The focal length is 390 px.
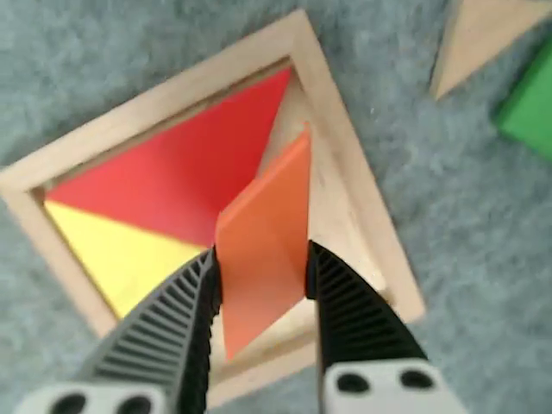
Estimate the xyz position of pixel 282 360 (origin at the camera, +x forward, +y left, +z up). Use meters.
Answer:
(0.163, -0.003, -0.064)

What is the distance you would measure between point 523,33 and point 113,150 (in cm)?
15.0

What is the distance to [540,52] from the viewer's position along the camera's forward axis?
138mm

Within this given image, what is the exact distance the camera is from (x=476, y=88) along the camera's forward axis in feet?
0.457

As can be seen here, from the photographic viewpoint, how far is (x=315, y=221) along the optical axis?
15.1 centimetres

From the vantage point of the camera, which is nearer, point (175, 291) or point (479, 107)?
point (175, 291)

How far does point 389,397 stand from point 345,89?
0.103 meters

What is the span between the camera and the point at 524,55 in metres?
0.137

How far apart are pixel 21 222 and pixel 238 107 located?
94 mm

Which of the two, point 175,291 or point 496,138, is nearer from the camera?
point 175,291

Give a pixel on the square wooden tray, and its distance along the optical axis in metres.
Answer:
[344,155], 0.140 metres

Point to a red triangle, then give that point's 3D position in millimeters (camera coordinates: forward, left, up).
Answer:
[180,177], at (142, 34, 11)

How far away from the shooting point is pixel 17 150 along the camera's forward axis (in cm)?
14.3

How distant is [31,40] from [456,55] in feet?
0.480

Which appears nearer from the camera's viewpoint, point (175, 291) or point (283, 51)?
point (175, 291)

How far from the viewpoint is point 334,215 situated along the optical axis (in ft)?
0.492

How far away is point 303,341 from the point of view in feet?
0.534

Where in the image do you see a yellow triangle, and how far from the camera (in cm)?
(121, 254), 15.2 cm

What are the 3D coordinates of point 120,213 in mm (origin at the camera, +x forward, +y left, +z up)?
(145, 57, -2)

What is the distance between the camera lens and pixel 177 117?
0.458ft
